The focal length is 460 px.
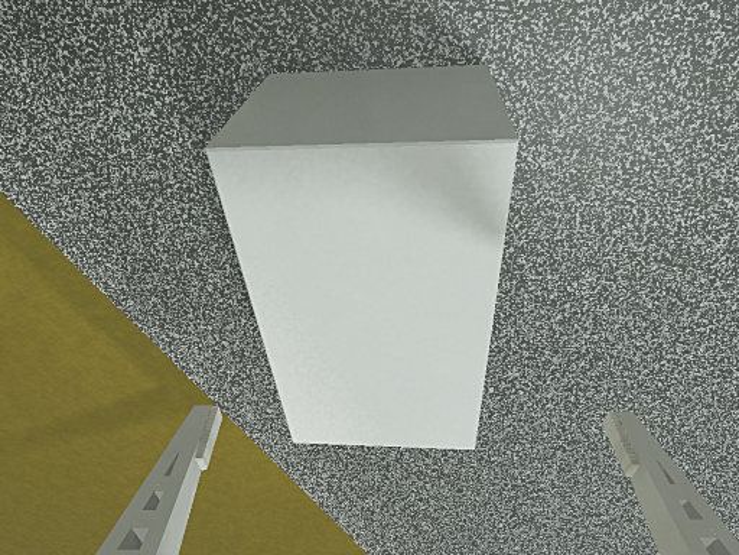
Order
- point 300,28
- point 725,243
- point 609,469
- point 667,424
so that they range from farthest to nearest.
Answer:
point 609,469
point 667,424
point 725,243
point 300,28

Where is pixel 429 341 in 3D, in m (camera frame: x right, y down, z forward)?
(0.023, 0.025, 0.180)

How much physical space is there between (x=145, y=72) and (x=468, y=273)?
164 millimetres

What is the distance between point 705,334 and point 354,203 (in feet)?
0.795

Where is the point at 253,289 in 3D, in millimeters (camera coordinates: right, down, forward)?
(-43, 5, 170)

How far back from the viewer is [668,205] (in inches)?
8.67

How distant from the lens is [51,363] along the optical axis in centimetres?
168.3

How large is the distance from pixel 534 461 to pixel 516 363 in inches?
4.73

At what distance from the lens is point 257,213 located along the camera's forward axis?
0.490 feet

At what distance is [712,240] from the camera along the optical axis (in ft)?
0.755

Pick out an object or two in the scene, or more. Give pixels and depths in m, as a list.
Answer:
- box [373,244]: 0.153 m

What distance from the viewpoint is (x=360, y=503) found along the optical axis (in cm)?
43.6

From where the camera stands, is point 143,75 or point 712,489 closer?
point 143,75

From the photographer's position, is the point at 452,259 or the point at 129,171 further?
the point at 129,171

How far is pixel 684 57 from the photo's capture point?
18.0 cm

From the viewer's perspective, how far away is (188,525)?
2.487m

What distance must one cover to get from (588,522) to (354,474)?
0.220m

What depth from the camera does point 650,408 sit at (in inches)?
12.38
